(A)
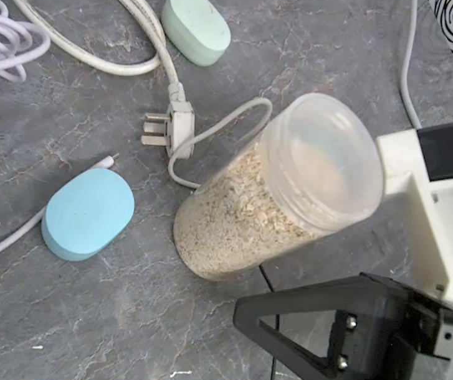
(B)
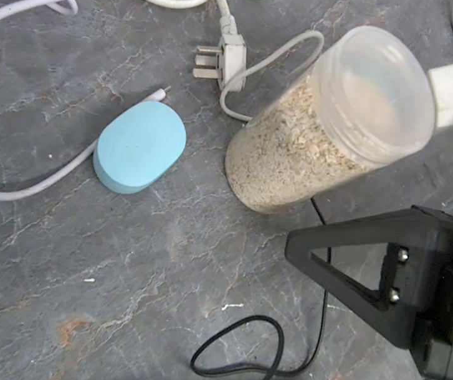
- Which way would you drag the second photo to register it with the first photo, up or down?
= down
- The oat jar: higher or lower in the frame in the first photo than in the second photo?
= lower
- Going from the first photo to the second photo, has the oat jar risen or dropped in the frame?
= risen
